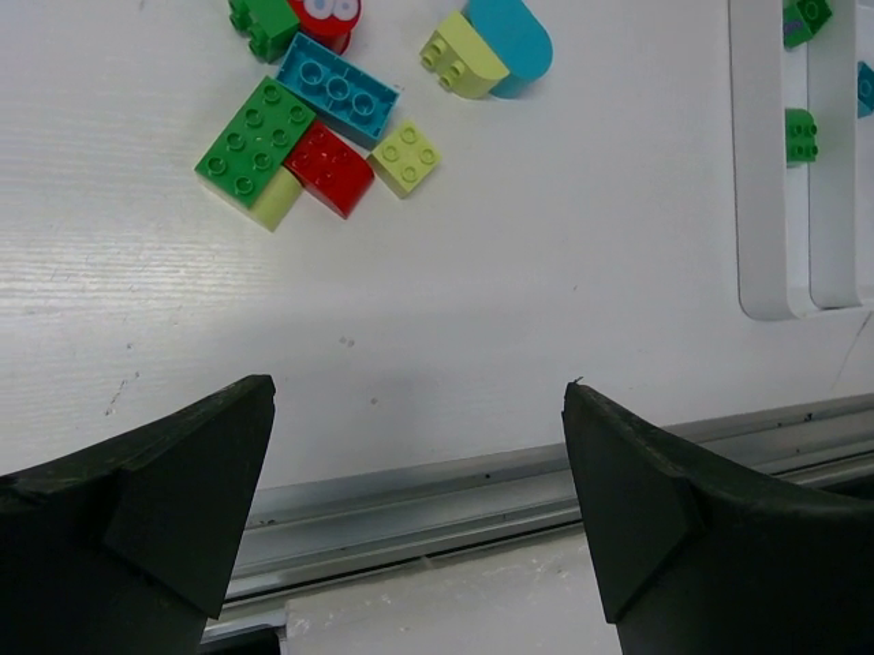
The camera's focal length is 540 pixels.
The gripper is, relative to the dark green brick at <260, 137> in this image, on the right.
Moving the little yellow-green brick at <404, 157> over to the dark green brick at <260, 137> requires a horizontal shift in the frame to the left.
